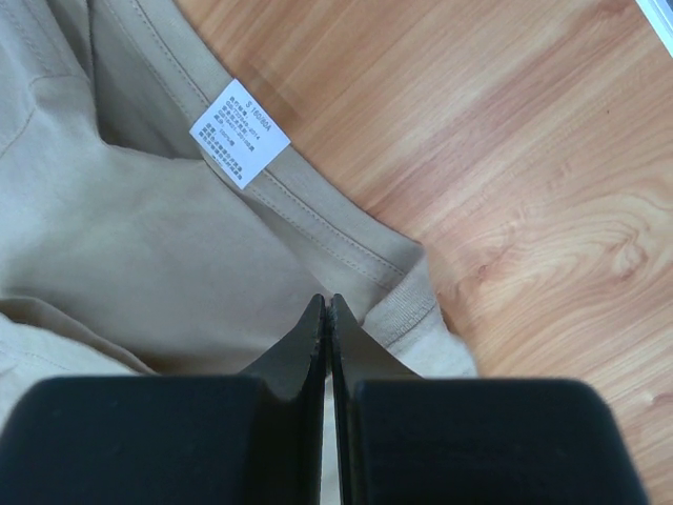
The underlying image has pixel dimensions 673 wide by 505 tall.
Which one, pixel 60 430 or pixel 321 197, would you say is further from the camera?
pixel 321 197

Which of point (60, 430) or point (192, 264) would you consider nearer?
point (60, 430)

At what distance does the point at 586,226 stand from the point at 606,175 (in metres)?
0.022

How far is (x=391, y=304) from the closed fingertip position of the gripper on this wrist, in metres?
0.044

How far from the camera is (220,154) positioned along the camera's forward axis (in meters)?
0.169

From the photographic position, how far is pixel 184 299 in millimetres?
185

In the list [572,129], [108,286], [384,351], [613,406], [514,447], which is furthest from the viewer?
[613,406]

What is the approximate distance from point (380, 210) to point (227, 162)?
67mm

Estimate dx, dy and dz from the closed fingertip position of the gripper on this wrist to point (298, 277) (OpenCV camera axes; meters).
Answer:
(-0.014, -0.008, 0.035)

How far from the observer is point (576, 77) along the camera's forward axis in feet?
0.496

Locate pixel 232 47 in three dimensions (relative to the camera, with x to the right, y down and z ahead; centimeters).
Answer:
(-3.8, -7.8, 15.5)

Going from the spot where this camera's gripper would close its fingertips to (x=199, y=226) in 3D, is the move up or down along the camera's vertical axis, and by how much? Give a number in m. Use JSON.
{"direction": "up", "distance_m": 0.031}

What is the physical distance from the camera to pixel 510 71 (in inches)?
5.97

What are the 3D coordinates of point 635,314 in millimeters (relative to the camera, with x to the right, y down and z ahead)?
(140, 29, 185)

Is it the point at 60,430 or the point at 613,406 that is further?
the point at 613,406

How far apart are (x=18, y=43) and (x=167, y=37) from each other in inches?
2.18

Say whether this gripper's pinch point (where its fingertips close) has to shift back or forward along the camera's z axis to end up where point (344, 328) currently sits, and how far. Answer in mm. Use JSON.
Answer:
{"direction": "back", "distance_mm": 39}

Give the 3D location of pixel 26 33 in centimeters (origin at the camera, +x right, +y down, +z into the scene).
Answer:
(-11.5, -8.2, 15.2)

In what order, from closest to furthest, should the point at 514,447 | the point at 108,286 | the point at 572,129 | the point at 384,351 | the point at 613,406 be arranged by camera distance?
the point at 514,447 < the point at 384,351 < the point at 572,129 < the point at 108,286 < the point at 613,406

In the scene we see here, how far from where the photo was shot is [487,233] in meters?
0.176

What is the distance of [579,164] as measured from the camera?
163mm

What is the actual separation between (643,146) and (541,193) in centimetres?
4.1

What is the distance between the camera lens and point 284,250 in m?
0.182

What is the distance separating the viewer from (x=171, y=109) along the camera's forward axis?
0.167 metres

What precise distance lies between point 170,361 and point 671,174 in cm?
23.4

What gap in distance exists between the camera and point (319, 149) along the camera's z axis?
0.167 m
